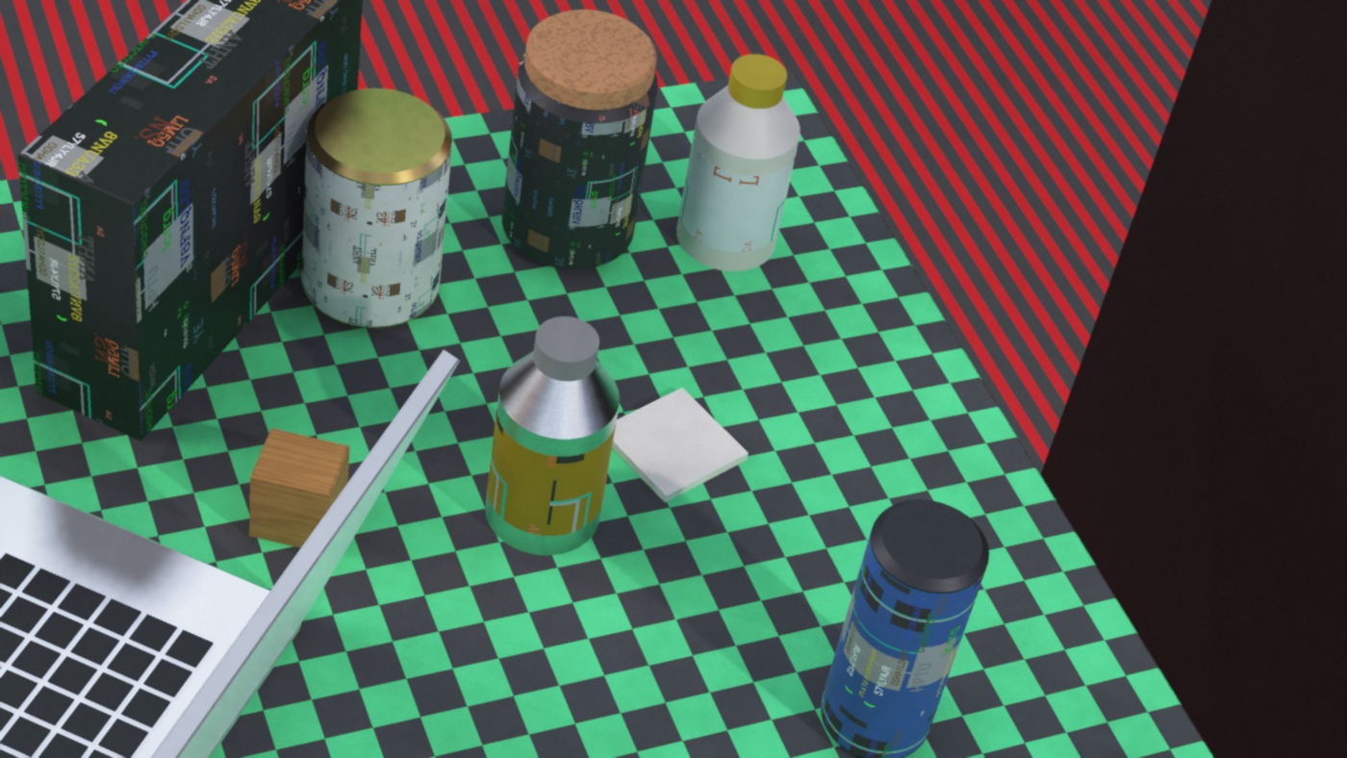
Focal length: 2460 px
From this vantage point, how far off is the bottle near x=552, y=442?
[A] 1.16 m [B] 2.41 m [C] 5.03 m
[A] 1.16 m
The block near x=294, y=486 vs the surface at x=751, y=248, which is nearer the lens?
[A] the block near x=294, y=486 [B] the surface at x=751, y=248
[A] the block near x=294, y=486
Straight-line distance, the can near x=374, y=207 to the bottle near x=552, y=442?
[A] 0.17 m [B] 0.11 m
[A] 0.17 m
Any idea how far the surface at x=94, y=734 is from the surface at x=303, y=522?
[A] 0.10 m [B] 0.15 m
[B] 0.15 m
